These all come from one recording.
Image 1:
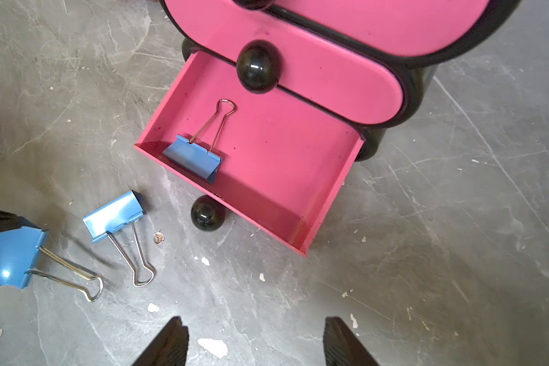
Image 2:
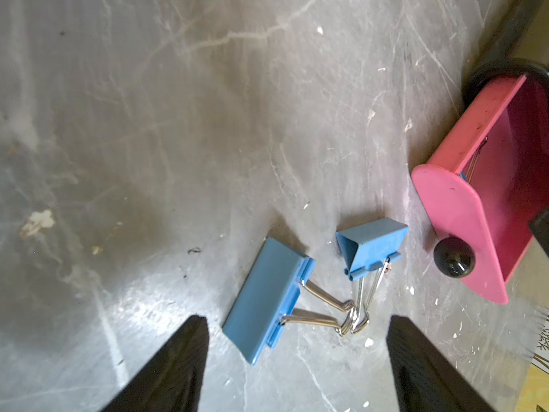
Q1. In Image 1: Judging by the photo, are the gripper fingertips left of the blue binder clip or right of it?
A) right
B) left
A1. A

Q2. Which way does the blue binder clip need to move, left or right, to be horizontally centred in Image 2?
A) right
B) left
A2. B

